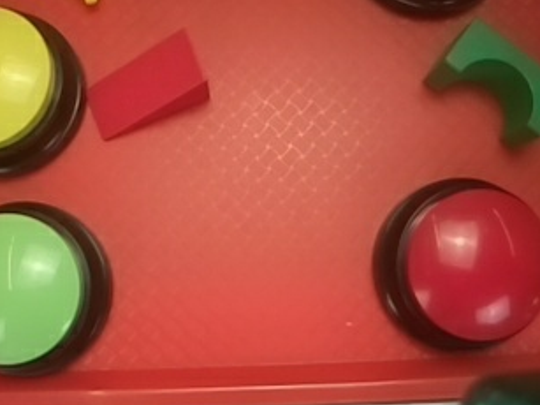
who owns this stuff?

can't tell from a photo

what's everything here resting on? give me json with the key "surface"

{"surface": "red textured tray"}

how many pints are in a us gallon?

there are 8 pints in a us gallon.

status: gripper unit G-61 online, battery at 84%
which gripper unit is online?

the gripper unit online is G-61.

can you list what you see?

there are yellow, green and red dome buttons with black bases, a red wedge block and a green block with a curved cutout, all on a red tray, plus some bits cut off at the edges.

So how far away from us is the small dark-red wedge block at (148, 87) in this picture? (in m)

0.296

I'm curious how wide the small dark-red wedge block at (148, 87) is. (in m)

0.034

